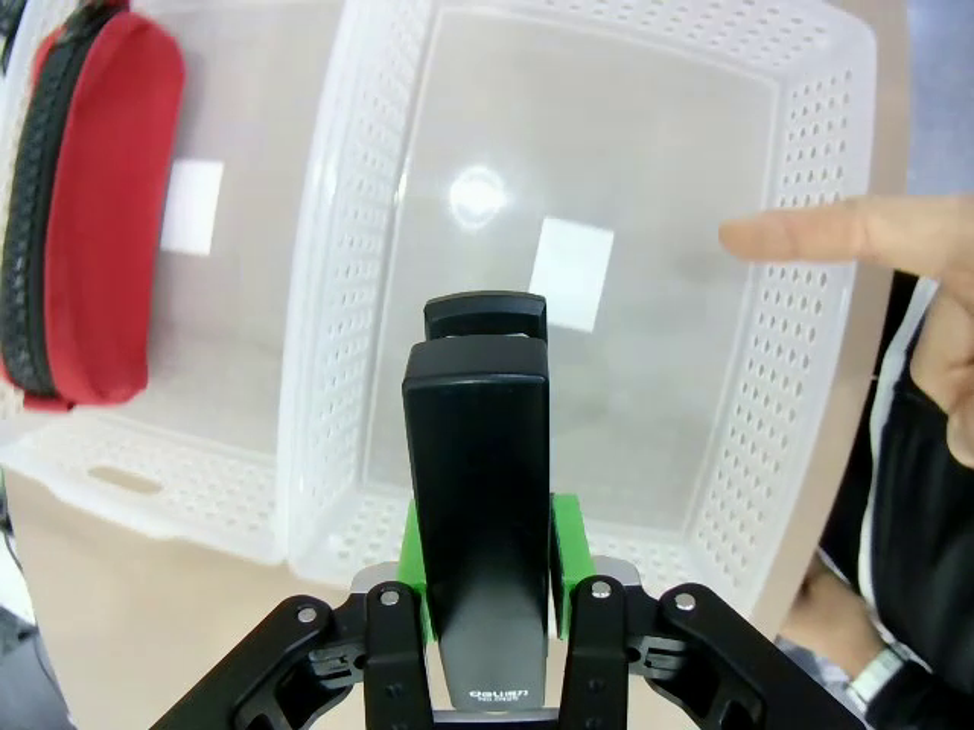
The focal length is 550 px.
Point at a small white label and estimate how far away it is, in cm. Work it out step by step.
Location: (572, 250)
Opposite edges: (558, 324), (580, 223)
Span in pixels = √((580 − 558)² + (324 − 223)²) = 103 px
Physical span ≈ 5.1 cm
Depth = focal length × physical span ÷ span in pixels = 550 × 5.1 ÷ 103 = 27.2 cm
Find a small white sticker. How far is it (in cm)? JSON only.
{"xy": [194, 181], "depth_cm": 26.3}
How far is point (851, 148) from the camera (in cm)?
18.1
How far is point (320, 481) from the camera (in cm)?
23.8
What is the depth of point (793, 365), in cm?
21.5
